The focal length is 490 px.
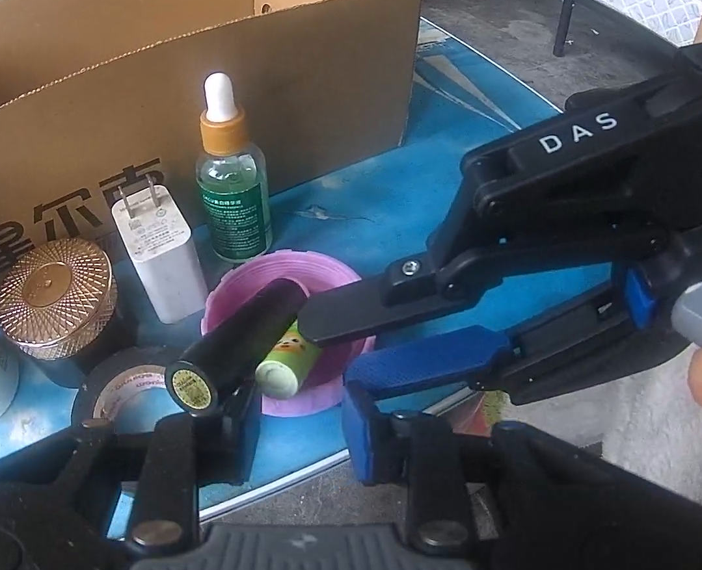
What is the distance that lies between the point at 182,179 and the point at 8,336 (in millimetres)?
116

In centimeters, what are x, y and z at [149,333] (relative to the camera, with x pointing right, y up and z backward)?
(-9.7, -2.4, -22.0)

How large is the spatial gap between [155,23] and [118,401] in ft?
1.063

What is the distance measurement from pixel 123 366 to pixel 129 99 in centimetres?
11.6

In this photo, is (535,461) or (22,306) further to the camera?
(22,306)

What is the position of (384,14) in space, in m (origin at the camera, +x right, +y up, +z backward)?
(0.020, 0.140, -0.224)

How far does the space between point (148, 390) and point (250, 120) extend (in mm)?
139

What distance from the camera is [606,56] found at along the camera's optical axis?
1533mm

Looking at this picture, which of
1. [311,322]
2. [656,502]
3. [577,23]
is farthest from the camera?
[577,23]

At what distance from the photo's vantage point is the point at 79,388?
0.182 m

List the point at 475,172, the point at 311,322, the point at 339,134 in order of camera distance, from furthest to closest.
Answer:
1. the point at 339,134
2. the point at 311,322
3. the point at 475,172

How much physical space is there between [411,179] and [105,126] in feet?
0.602

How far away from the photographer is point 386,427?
0.106 metres

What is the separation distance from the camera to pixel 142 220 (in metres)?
0.199

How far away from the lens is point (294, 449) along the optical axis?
19.1 cm

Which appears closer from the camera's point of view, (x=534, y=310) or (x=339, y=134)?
(x=534, y=310)

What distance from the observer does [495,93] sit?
1.222 feet

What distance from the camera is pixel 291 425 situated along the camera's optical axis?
197mm

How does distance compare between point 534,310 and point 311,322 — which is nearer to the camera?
point 311,322

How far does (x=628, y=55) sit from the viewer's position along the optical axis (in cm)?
158.3

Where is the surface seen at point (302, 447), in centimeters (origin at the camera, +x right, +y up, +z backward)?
(-1.9, -6.7, -19.1)

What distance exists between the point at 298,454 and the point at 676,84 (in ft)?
0.609

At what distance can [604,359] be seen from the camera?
0.162m
